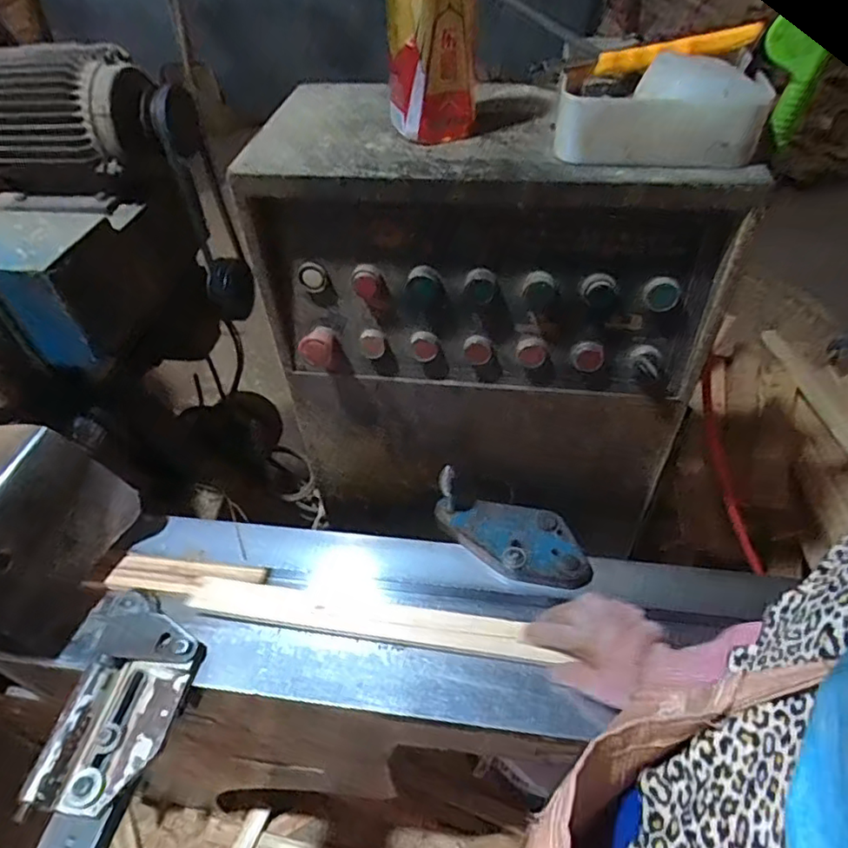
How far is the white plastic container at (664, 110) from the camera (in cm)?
46.4
